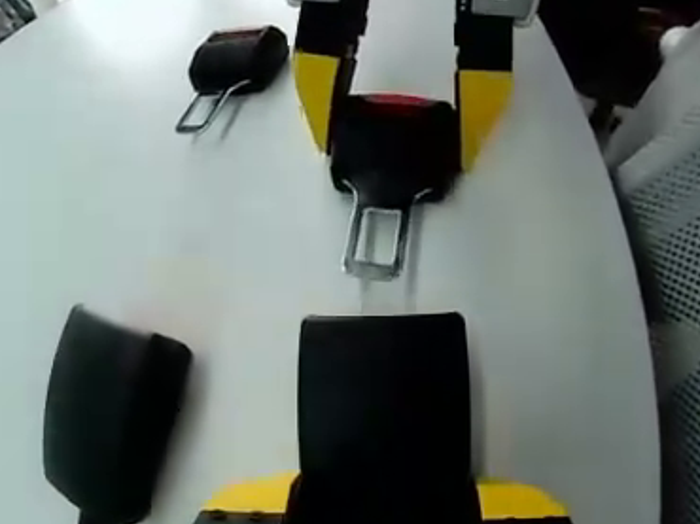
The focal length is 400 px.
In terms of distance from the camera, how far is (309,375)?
11.1cm

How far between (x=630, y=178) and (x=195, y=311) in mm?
212

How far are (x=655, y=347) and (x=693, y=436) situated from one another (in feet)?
0.16

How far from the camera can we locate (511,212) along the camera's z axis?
0.531ft

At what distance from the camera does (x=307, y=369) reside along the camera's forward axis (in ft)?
0.37

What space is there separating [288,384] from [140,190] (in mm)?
131

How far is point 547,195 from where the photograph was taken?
0.539 feet

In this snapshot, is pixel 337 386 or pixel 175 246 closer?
pixel 337 386

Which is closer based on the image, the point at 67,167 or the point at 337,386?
the point at 337,386

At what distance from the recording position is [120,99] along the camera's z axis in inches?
9.16

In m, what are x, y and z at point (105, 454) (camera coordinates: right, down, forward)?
(-0.086, 0.064, 0.107)

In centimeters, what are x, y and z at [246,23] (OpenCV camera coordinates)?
(-8.0, -17.8, 25.5)

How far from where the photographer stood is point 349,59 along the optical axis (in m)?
0.15

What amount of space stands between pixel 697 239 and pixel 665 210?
22mm

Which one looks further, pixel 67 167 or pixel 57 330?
pixel 67 167

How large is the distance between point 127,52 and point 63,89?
6.8cm

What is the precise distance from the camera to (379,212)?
0.17 m

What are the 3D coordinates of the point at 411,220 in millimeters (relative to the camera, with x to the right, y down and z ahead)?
(25, -17, 164)

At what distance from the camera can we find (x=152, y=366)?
0.12 meters

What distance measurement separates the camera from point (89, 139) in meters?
0.22

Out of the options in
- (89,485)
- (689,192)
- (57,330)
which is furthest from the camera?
(57,330)

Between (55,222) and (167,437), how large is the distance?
15.0 centimetres

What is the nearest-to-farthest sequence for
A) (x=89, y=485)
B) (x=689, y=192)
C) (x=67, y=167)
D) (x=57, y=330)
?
(x=89, y=485) < (x=689, y=192) < (x=57, y=330) < (x=67, y=167)
